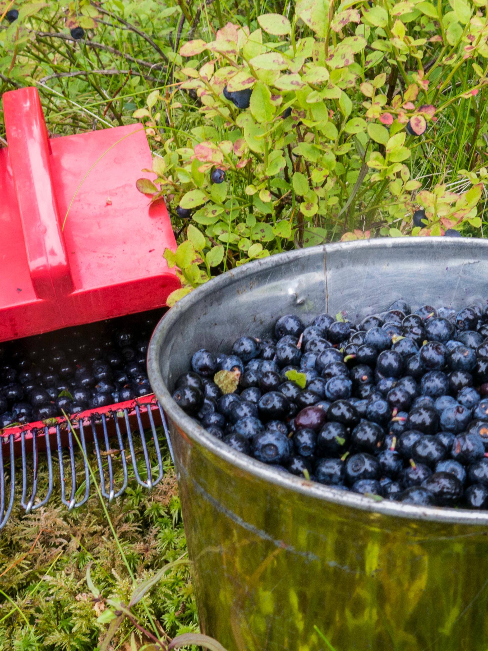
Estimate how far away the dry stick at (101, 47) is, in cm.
72.1
